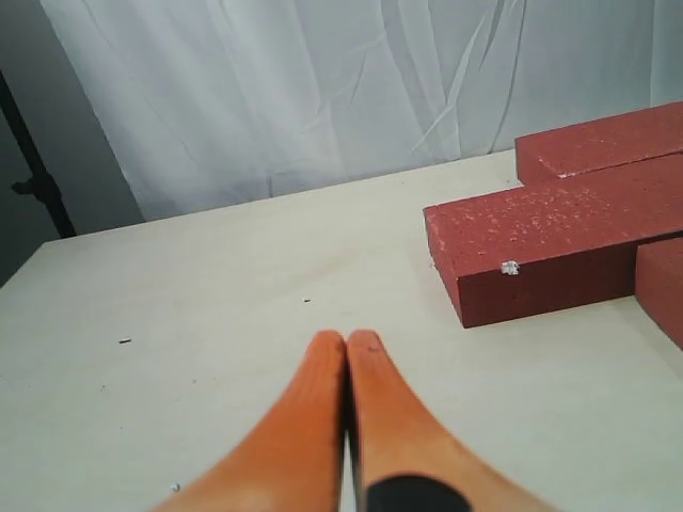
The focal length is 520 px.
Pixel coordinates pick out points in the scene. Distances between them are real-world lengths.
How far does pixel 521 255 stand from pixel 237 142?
1.367 ft

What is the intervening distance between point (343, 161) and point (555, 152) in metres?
0.272

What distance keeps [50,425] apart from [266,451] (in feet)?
1.333

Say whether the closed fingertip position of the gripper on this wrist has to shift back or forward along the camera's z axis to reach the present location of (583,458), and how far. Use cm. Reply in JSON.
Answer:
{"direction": "forward", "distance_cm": 17.6}

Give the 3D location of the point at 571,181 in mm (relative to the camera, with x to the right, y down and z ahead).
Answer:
(207, -45, 475)

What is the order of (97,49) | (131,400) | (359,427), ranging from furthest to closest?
(97,49), (131,400), (359,427)

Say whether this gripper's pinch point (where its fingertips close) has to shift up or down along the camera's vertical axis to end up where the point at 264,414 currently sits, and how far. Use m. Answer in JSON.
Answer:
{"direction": "down", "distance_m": 0.096}

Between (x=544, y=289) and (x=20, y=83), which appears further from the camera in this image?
(x=20, y=83)

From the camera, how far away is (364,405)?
84mm

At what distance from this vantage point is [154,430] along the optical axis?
37.5 centimetres

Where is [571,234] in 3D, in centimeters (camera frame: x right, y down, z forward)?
(17.6, 0.2, 40.3)

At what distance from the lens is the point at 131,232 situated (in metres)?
0.693

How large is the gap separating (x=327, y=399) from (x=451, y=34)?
624 millimetres

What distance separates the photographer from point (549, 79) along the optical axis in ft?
2.195

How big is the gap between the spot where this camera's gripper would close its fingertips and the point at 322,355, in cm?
2.1

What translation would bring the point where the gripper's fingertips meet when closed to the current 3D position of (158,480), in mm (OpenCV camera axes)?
(-117, 126, 217)

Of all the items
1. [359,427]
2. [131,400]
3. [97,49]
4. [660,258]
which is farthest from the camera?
[97,49]

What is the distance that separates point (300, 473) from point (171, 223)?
66.5 centimetres

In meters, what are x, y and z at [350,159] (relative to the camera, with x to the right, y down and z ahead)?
(0.014, -0.097, 0.700)

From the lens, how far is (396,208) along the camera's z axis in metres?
0.606

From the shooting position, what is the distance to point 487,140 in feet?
2.300

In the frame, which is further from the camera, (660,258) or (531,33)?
(531,33)

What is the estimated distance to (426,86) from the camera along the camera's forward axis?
662 millimetres

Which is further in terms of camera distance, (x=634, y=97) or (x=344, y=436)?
(x=634, y=97)

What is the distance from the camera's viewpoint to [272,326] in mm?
453

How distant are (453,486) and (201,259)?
55.2 centimetres

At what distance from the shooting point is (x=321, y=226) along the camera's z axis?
23.69 inches
